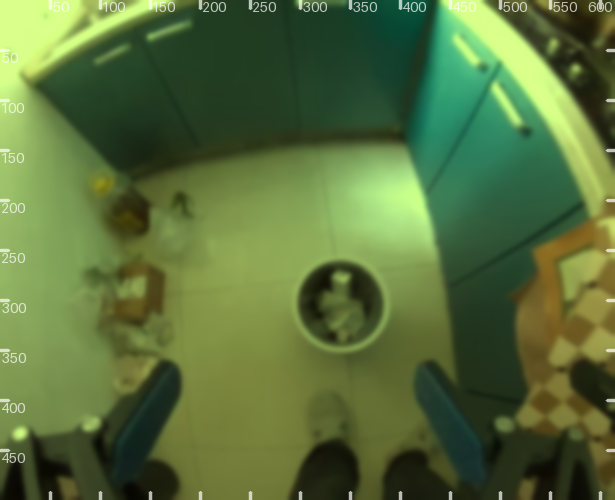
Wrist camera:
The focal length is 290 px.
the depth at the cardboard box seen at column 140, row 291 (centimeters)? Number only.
86.9
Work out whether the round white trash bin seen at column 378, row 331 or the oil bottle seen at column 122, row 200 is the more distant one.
oil bottle
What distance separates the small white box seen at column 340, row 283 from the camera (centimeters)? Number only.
78.4
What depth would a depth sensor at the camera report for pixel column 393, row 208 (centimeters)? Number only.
107.0
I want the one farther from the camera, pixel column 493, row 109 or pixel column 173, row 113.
pixel column 173, row 113
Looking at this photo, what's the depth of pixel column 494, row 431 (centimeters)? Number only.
6.1
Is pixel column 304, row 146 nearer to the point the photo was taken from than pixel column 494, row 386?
no
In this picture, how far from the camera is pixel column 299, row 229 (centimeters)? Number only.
106.1
